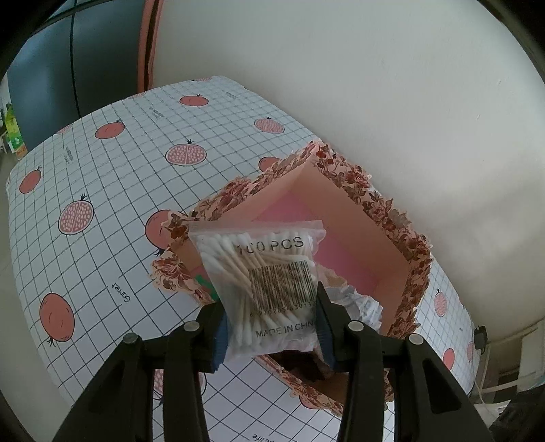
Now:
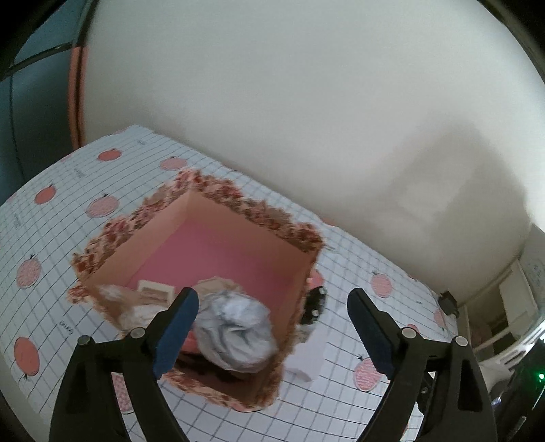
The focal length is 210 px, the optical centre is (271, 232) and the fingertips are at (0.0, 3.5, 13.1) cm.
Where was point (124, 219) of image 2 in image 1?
[247, 181]
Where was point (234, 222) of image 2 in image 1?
[344, 208]
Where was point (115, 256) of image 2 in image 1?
[217, 221]
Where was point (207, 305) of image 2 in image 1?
[348, 302]
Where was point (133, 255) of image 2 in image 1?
[233, 222]
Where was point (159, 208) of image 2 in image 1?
[278, 175]
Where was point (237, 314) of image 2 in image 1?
[372, 317]
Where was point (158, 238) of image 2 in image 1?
[263, 205]
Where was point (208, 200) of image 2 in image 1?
[327, 179]
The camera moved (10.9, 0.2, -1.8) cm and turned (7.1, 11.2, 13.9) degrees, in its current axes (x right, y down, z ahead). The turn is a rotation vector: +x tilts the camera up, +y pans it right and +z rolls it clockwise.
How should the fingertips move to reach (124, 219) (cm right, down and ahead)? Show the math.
Same point in image 1: (247, 181)
Lens distortion: too large to triangulate
Estimated depth ≈ 20.7 cm
Right of the camera ≈ -17.7 cm
Down from the camera ≈ -1.7 cm
Offset = (right, down, depth) − fingertips = (-17.7, -1.7, 20.7) − (0.0, 3.5, 13.1) = (-17.7, -5.2, 7.6) cm
Would closing now pinch that exact spot? no
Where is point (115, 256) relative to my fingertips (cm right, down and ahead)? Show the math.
Same point in image 1: (217, 221)
Lens distortion: too large to triangulate
Estimated depth ≈ 21.5 cm
Right of the camera ≈ -20.3 cm
Down from the camera ≈ 3.1 cm
Offset = (right, down, depth) − fingertips = (-20.3, 3.1, 21.5) − (0.0, 3.5, 13.1) = (-20.3, -0.4, 8.4) cm
Would closing now pinch that exact spot? no
